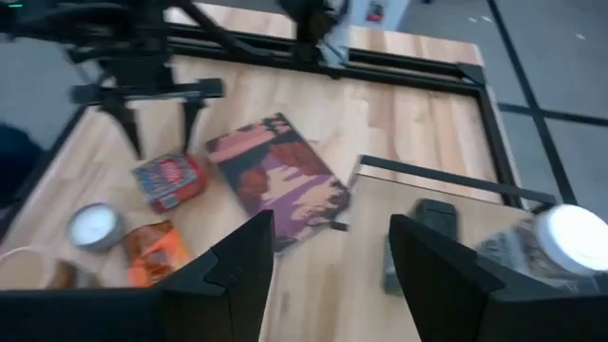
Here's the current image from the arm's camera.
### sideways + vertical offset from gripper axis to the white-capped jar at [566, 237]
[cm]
15.9 cm right, then 5.2 cm down

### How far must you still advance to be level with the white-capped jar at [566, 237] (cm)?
7.5 cm

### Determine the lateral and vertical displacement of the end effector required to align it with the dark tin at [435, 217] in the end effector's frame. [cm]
8.4 cm right, then 5.3 cm down

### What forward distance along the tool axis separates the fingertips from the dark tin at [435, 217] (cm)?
10.2 cm

